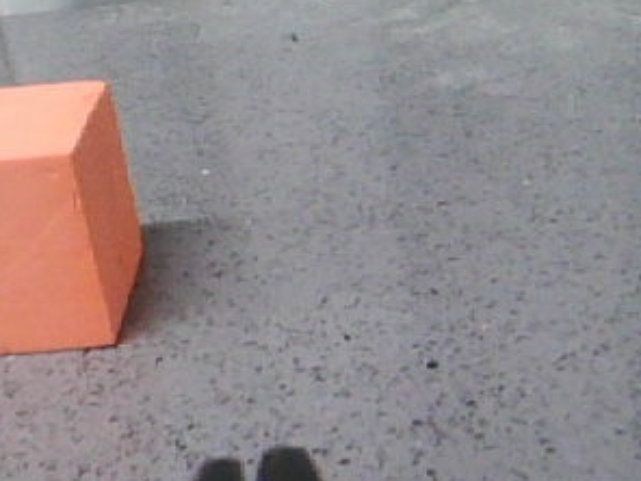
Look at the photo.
- point (66, 40) depth estimate: 0.586 m
- depth of point (254, 135): 0.435 m
- which nearer point (157, 96) vs point (544, 304): point (544, 304)
- extra depth of point (27, 55) over point (79, 310): 0.269 m
- point (423, 211) distance to camera: 0.361 m
